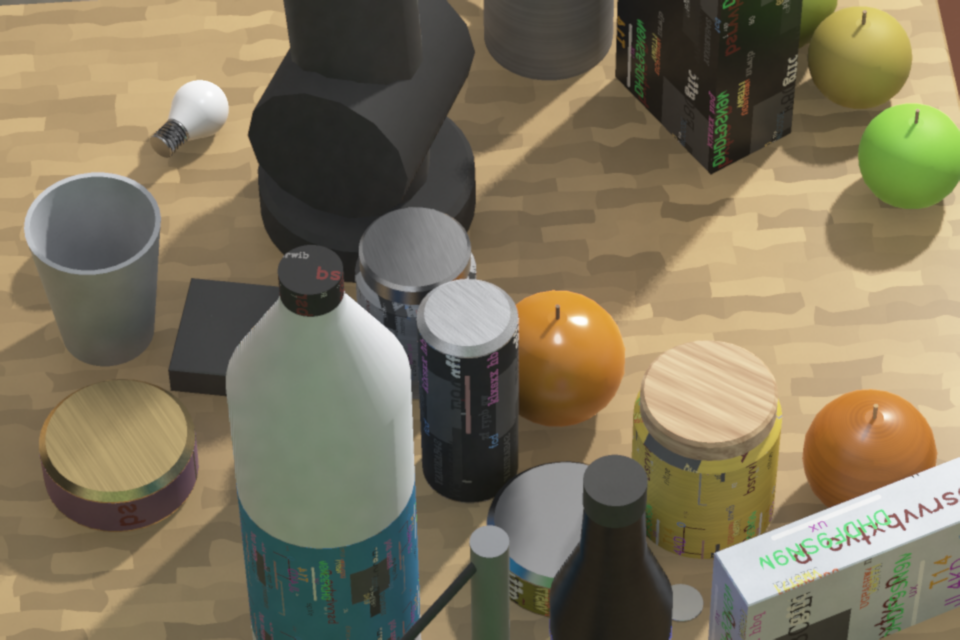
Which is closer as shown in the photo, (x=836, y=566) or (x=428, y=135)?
(x=836, y=566)

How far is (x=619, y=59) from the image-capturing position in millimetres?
2056

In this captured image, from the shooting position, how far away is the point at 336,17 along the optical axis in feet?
6.036

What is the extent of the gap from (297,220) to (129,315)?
12.0cm

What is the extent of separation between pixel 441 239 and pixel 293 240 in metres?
0.130

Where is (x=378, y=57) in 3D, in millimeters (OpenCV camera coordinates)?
(-55, -143, 1866)

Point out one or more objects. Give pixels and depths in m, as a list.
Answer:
- coin (686, 603): 1.820 m
- bulb (191, 117): 2.018 m

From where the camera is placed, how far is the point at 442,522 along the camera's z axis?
1.859 m

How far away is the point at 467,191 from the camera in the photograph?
197.0 centimetres

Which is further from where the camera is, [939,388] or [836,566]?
[939,388]

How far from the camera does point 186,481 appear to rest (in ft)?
6.086

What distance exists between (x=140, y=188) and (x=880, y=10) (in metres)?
0.463

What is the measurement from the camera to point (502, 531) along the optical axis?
1.327 metres

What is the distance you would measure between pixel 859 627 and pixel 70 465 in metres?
0.431

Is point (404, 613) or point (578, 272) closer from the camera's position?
point (404, 613)

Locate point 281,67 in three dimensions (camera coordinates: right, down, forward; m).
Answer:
(-0.111, -0.141, 1.912)

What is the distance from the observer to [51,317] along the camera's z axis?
195.5cm

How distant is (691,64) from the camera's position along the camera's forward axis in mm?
1976
